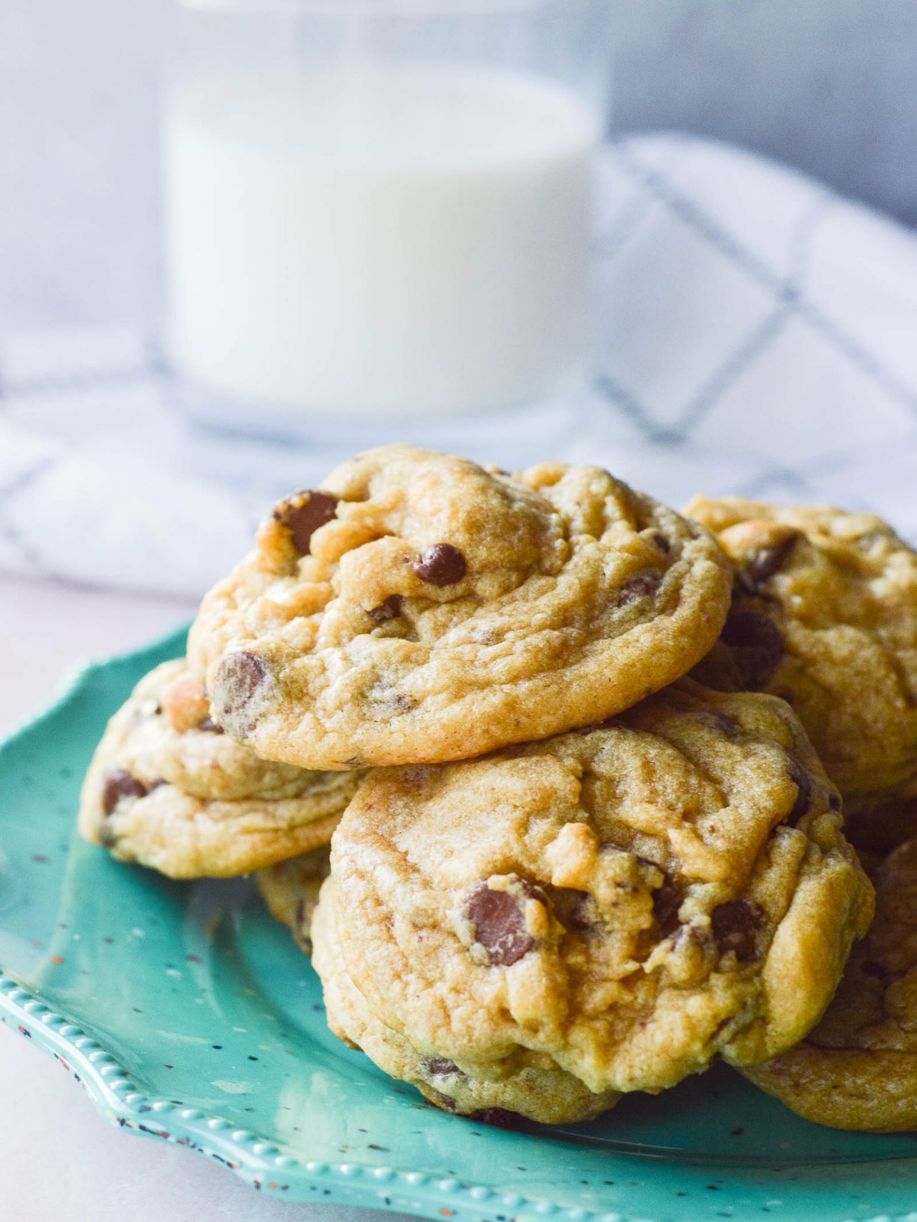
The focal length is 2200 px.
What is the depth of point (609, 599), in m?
0.293
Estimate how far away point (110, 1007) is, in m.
0.296
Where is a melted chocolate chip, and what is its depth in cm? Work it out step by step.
Location: (753, 645)
Endpoints: (741, 611), (767, 681)
Size in pixels = sqrt((767 - 741)^2 + (681 - 611)^2) = 75 px
True size: about 1.1 cm
Depth = focal length * true size / size in pixels = 2200 * 1.1 / 75 = 32.3 cm
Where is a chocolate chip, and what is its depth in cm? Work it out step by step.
Location: (499, 925)
Endpoints: (479, 886), (517, 959)
Size in pixels = sqrt((517 - 479)^2 + (959 - 886)^2) = 82 px
True size: about 1.0 cm
Depth = focal length * true size / size in pixels = 2200 * 1.0 / 82 = 26.8 cm
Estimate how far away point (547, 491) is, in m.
0.314
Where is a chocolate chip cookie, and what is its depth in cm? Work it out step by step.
Location: (602, 896)
Endpoints: (318, 945), (851, 857)
Size in pixels = sqrt((851 - 318)^2 + (945 - 857)^2) = 540 px
True size: about 6.7 cm
Depth = focal length * true size / size in pixels = 2200 * 6.7 / 540 = 27.3 cm
